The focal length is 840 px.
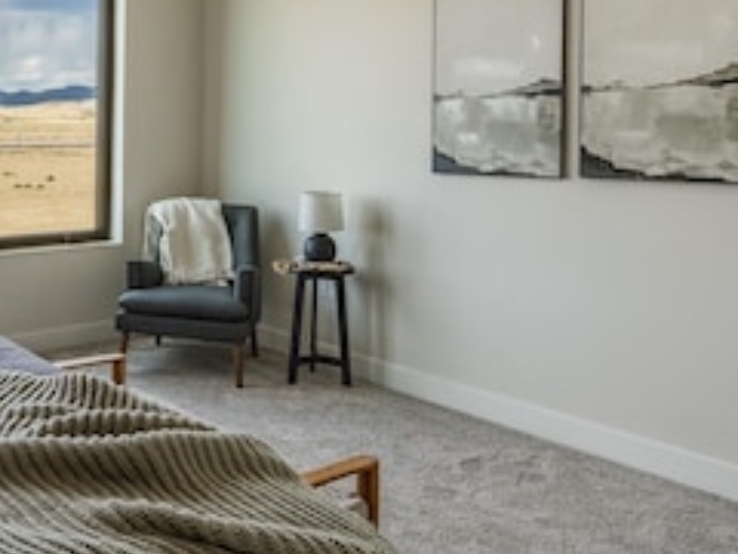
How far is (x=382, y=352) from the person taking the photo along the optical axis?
14.8 ft

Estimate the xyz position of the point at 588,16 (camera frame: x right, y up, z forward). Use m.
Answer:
(0.84, 1.06, 3.66)

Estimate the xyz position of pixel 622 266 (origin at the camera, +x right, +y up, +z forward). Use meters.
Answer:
(0.93, 0.07, 3.76)

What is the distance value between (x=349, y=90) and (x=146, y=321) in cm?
161

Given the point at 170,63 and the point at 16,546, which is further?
the point at 170,63

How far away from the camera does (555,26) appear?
3735mm

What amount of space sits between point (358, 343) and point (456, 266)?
2.37 ft

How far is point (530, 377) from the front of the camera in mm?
4055

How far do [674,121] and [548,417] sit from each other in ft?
4.32

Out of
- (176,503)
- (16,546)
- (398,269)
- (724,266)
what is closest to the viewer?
(16,546)

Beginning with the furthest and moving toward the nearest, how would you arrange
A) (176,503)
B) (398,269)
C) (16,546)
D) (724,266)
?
(398,269)
(724,266)
(176,503)
(16,546)

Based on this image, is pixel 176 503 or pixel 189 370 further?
pixel 189 370

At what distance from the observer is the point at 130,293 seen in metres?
4.34

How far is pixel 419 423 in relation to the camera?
13.2 feet

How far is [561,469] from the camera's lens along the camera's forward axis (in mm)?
3673

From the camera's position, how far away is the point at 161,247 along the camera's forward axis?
463 cm

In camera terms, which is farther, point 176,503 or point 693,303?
point 693,303

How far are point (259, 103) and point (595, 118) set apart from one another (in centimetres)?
194

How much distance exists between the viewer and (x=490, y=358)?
164 inches

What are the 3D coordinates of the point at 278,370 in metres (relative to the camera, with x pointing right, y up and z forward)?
(-0.52, -0.49, 4.64)

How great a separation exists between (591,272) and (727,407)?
2.11ft

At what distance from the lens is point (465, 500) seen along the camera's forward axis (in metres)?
3.28

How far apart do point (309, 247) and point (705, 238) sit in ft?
5.54
